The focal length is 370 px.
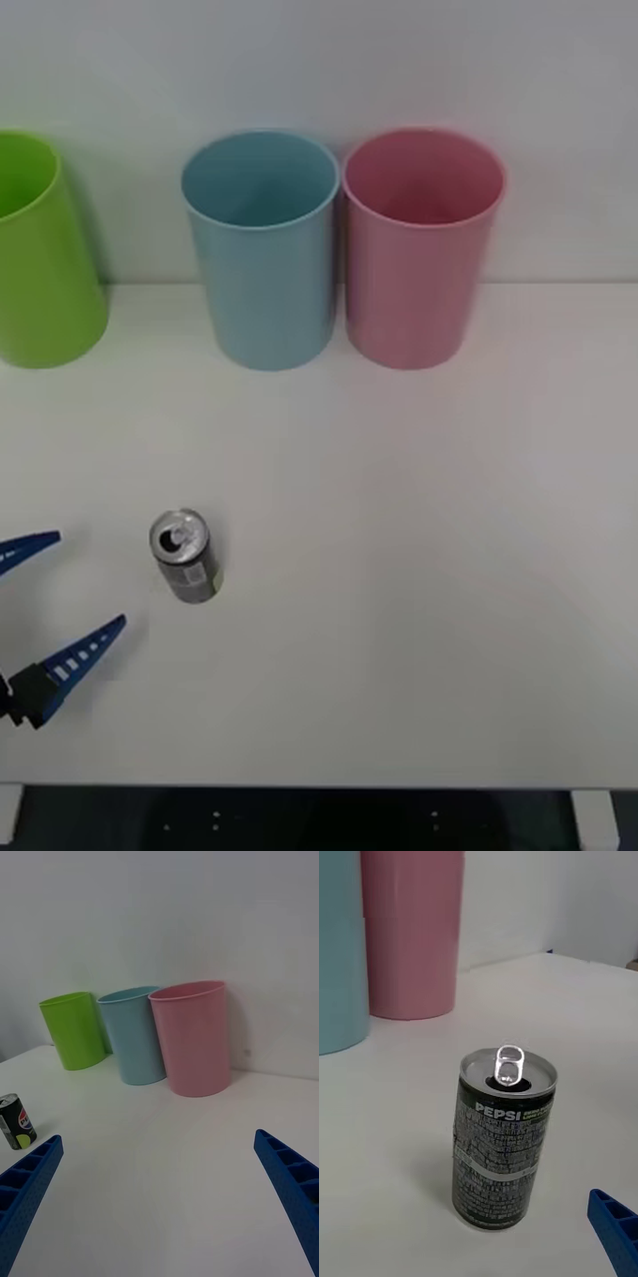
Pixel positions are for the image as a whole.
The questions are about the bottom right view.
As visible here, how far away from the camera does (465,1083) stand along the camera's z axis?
19.0 cm

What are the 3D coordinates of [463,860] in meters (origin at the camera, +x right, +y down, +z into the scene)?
(-0.021, -0.258, 0.493)

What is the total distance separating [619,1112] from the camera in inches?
13.96

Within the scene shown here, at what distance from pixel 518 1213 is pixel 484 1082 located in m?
0.09

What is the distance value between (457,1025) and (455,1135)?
0.33 meters

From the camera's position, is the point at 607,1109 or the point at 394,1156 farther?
the point at 607,1109

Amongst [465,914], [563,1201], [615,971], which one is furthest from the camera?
[615,971]

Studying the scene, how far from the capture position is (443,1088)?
37.8 centimetres

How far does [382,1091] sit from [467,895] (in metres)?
0.50

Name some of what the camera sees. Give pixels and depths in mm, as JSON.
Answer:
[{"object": "can", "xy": [501, 1148], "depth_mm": 191}]

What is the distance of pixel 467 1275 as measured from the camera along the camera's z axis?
0.637 ft

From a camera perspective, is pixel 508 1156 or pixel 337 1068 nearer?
pixel 508 1156

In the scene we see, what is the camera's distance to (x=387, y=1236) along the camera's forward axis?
0.21 metres

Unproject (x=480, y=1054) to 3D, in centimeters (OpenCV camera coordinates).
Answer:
(0.1, -0.5, 21.3)

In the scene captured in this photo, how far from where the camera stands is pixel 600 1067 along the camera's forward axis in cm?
44.1

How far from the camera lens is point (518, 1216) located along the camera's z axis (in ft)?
0.74

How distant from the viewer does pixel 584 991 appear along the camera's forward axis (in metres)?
0.72

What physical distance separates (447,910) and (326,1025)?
0.22 metres
